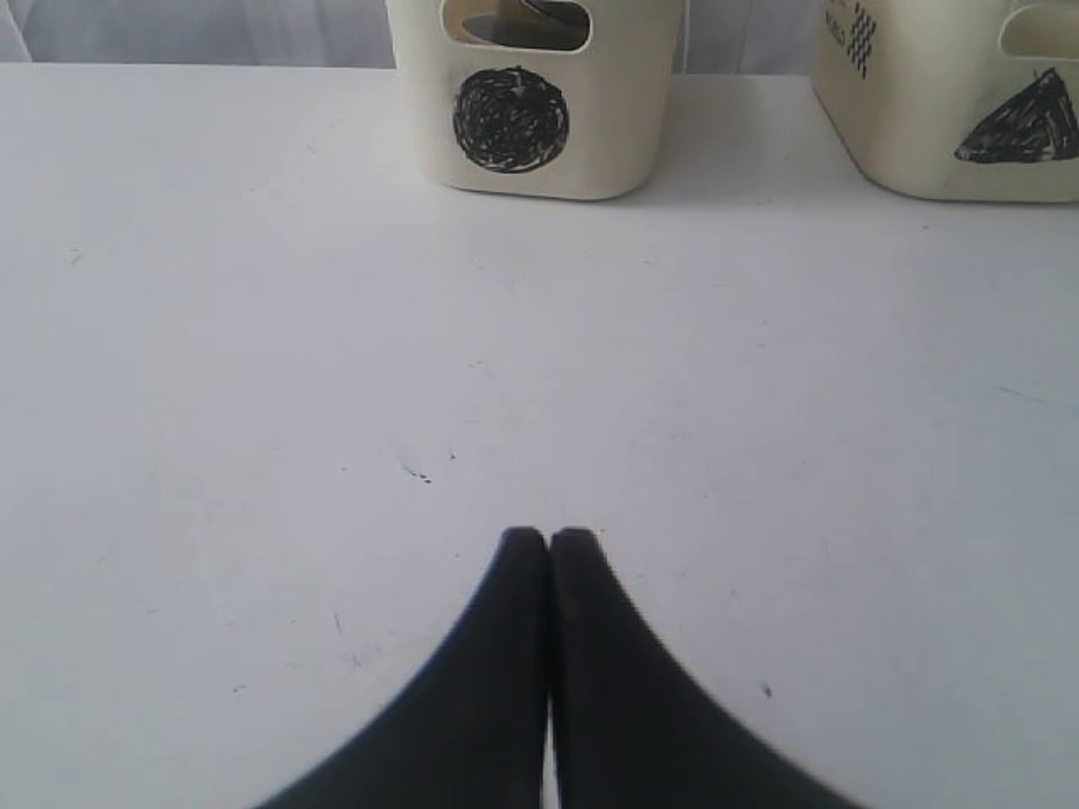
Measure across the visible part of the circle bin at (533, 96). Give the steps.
Actual size ≈ 14.9 cm
Opposite edges: (405, 99), (665, 99)
Size in pixels = 665 - 405 = 260 px
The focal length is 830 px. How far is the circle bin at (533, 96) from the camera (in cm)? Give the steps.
Distance = focal length × actual size / size in pixels = 830 × 14.9 / 260 = 47.6 cm
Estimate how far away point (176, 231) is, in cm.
47.5
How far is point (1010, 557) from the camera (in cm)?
30.3
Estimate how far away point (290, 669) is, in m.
0.261
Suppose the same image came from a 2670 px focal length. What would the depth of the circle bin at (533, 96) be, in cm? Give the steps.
Distance = focal length × actual size / size in pixels = 2670 × 14.9 / 260 = 153.0 cm
